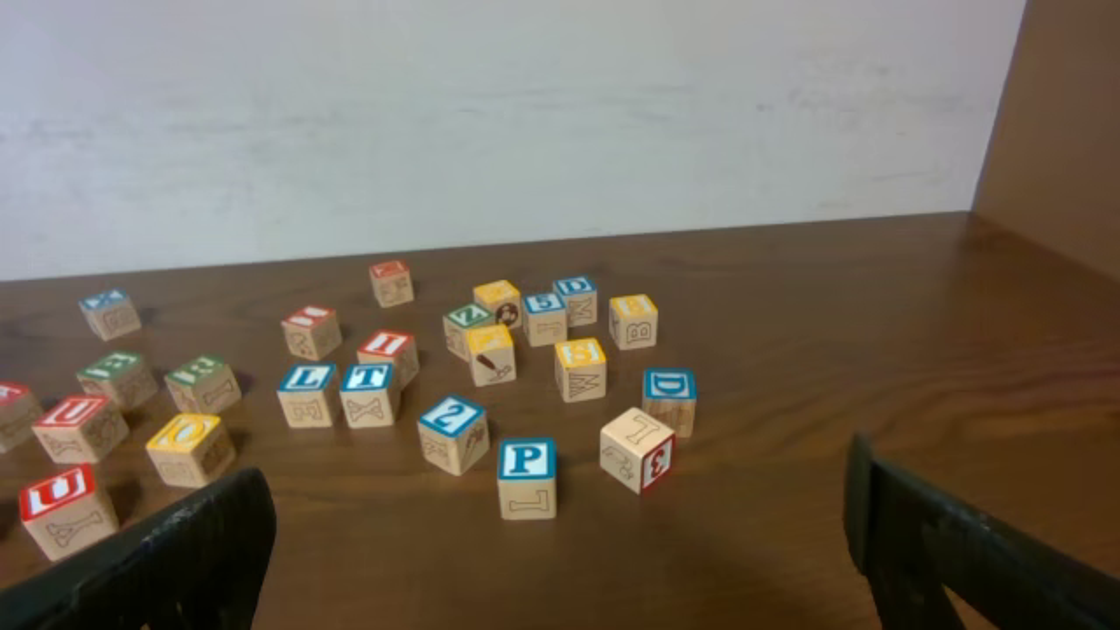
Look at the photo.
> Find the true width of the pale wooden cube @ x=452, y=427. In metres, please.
0.044 metres.
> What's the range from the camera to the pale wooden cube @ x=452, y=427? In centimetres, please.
32.3 centimetres.
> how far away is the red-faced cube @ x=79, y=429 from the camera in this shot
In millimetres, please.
336 millimetres.
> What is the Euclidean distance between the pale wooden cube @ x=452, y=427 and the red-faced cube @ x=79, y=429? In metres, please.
0.226 metres.
